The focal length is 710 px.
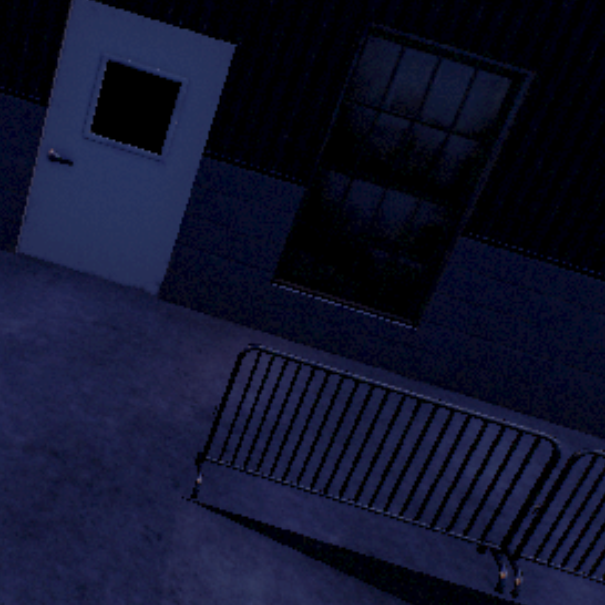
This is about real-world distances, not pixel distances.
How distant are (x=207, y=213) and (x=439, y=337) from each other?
2.57 m

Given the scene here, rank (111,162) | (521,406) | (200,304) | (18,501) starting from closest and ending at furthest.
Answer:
(18,501) → (111,162) → (200,304) → (521,406)

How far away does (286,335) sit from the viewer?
23.6 feet

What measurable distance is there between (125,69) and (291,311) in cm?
279

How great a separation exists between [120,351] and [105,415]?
3.34ft

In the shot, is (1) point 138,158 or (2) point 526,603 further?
(1) point 138,158

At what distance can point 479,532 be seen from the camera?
5218mm

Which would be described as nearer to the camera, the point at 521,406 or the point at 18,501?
the point at 18,501

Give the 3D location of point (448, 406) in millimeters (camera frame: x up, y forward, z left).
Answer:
(-598, 4371, -790)

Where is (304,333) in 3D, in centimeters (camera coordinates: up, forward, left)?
(-30, 718, 4)

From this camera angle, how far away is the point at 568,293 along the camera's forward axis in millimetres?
7246

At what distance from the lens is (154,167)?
21.5 feet

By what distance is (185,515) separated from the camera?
13.5 feet

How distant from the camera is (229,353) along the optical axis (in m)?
6.38

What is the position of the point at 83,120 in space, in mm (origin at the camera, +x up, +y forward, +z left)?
(1711, 6352, 2080)

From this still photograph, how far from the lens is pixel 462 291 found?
23.5 feet

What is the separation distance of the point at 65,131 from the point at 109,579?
4.40 meters

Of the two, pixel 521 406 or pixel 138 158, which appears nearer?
pixel 138 158

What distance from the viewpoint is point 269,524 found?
14.3 ft

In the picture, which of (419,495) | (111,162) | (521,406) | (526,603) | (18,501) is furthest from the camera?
(521,406)

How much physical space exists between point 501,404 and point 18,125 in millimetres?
5452

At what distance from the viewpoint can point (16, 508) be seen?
3564mm

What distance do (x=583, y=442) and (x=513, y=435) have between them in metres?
0.92
